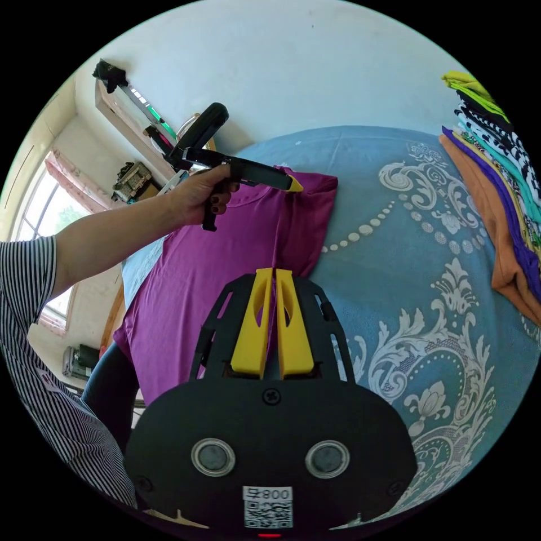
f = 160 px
From the camera's viewpoint, the farther of the spot at pixel (132, 271) and the spot at pixel (154, 331) is the spot at pixel (132, 271).
Measured point to point, the spot at pixel (358, 271) and the spot at pixel (264, 235) are 25.8 centimetres apart.
From the lens, the spot at pixel (137, 263) is about 98.4 centimetres away.
